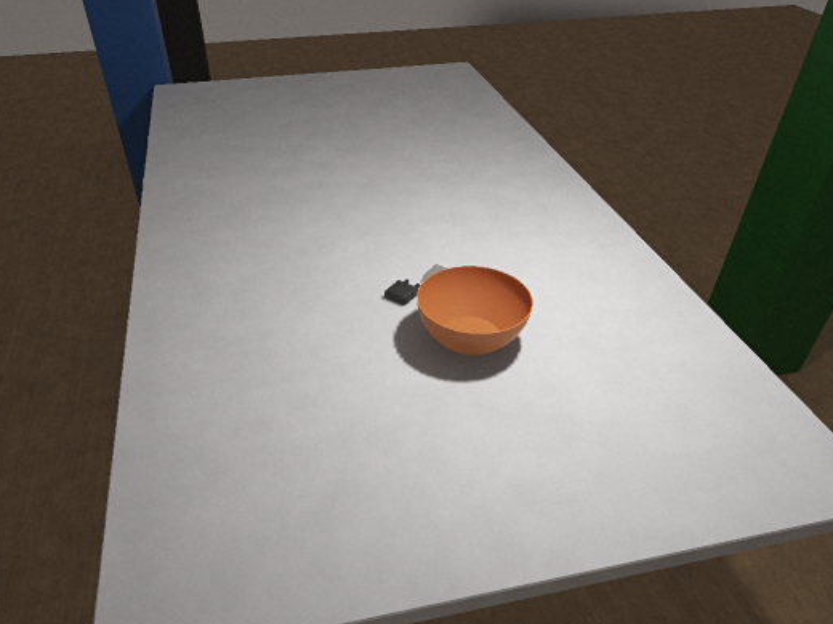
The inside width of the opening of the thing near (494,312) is 166 millimetres.
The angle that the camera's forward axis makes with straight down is 53 deg.
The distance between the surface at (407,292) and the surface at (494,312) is 145 millimetres.
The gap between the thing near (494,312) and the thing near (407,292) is 54 millimetres.
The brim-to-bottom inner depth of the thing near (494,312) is 70 millimetres.
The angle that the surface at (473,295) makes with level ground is 57 deg.
